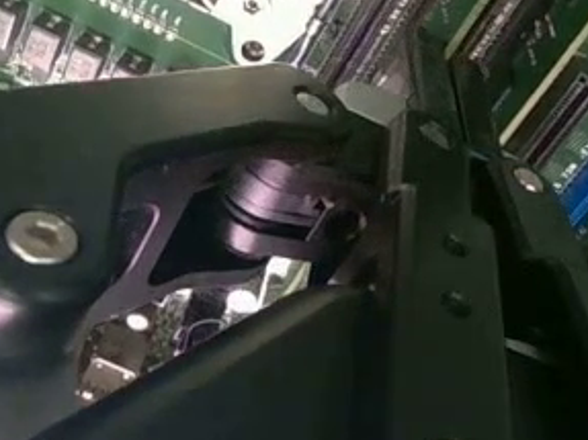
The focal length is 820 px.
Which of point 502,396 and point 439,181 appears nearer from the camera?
point 502,396

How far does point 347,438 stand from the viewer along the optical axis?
0.074 metres

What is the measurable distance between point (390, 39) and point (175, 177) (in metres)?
0.094

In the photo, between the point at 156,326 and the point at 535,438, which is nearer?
the point at 535,438

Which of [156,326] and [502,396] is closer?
[502,396]

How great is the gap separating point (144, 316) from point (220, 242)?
0.128 metres

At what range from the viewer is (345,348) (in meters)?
0.084

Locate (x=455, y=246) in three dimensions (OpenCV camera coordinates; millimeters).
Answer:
(20, 3, 98)

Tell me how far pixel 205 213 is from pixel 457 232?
1.39 inches

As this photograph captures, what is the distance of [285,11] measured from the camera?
0.177 meters

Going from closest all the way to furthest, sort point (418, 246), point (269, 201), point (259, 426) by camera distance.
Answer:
1. point (259, 426)
2. point (418, 246)
3. point (269, 201)

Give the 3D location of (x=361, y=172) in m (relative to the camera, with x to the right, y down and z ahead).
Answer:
(0.010, -0.007, 0.121)

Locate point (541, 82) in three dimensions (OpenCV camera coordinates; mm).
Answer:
(48, -26, 152)

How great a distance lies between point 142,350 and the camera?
0.241 m

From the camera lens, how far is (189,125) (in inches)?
3.91

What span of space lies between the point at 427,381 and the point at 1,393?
0.037 meters

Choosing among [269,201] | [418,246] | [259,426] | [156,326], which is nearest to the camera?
[259,426]

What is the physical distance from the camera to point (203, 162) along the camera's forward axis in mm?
102

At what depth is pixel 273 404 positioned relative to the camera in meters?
0.075

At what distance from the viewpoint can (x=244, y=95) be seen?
110 millimetres

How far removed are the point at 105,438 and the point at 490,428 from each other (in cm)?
3.2

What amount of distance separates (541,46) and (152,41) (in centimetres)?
8.9

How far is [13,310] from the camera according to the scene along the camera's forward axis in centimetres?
7.1
